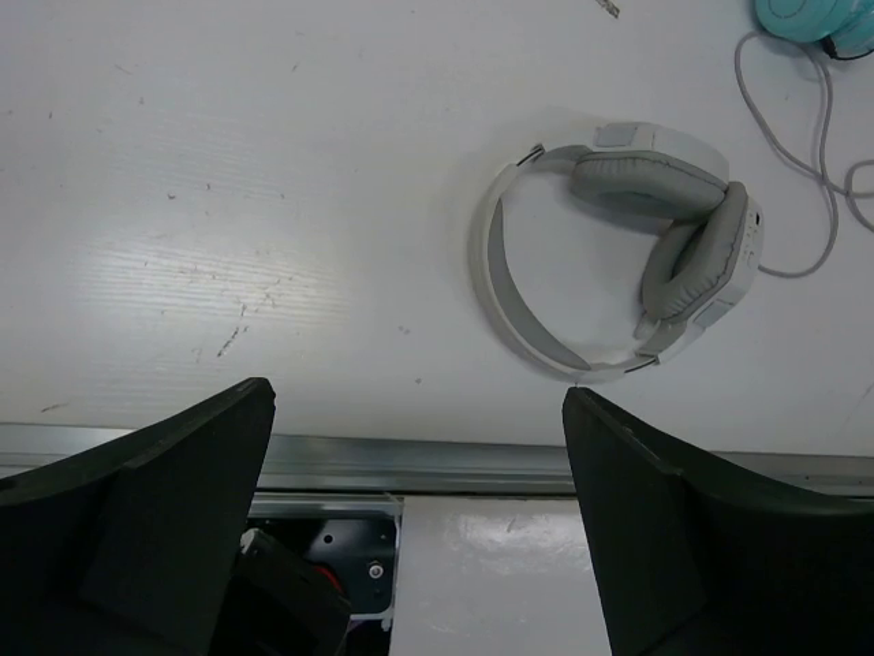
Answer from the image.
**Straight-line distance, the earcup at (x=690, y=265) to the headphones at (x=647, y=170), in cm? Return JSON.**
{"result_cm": 8.4}

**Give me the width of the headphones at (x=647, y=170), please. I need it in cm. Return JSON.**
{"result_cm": 21.4}

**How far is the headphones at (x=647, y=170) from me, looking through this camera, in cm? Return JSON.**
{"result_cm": 37.7}

